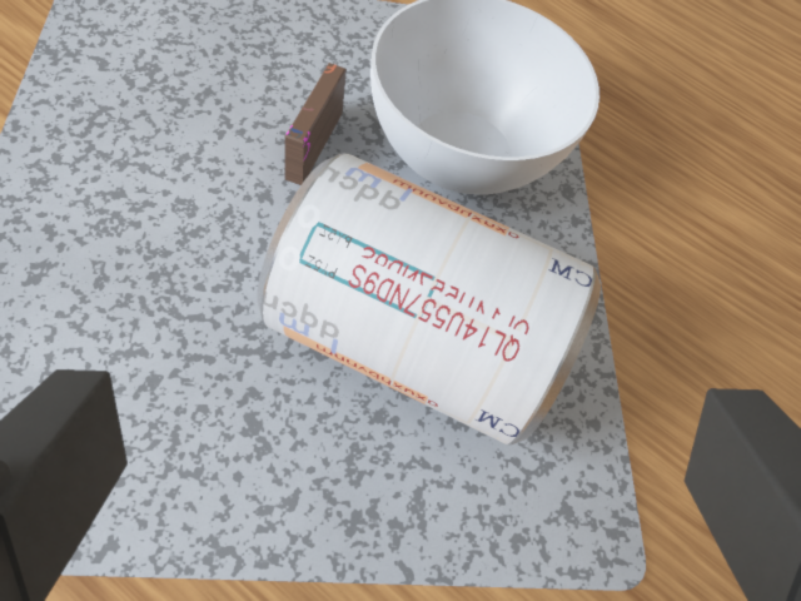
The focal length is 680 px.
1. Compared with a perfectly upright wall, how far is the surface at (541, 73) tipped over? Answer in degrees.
About 21°.
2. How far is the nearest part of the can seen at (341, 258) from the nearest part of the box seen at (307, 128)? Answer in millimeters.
About 30mm.
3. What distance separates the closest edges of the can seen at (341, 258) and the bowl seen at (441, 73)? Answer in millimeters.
About 22mm.
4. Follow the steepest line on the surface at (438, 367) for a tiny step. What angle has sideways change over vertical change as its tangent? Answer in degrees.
About 27°.
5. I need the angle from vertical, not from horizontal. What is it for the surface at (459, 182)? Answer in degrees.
About 21°.
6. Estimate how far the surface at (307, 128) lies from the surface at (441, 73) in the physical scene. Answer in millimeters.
About 90mm.
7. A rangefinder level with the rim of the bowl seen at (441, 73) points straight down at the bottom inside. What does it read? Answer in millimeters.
About 52mm.
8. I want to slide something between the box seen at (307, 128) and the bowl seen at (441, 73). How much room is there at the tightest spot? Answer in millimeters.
About 16mm.
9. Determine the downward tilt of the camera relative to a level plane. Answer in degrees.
About 60°.
